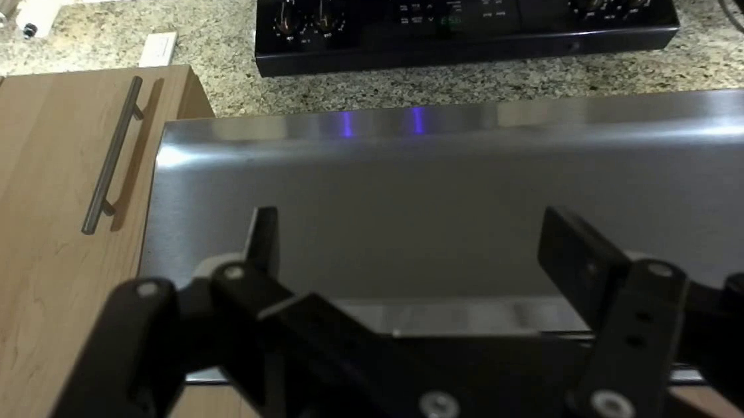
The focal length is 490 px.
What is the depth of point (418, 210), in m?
0.36
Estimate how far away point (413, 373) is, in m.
0.07
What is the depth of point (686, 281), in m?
0.11
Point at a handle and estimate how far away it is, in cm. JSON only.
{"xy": [101, 207], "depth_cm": 47.6}
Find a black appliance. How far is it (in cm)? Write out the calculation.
Location: (373, 3)
Edges: (257, 7), (674, 7)
Span in pixels = 674 - 257 = 417 px
True span ≈ 77.1 cm
Distance from the camera = focal length * true span / span in pixels = 490 * 77.1 / 417 = 90.6 cm
